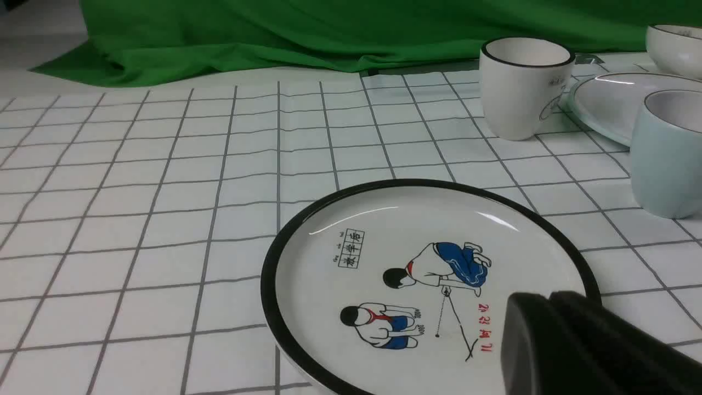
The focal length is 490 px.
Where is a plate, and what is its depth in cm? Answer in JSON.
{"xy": [401, 259], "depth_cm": 31.6}
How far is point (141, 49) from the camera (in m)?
0.57
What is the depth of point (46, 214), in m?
0.37
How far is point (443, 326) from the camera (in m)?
0.27
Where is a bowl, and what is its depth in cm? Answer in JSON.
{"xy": [673, 41], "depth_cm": 53.1}
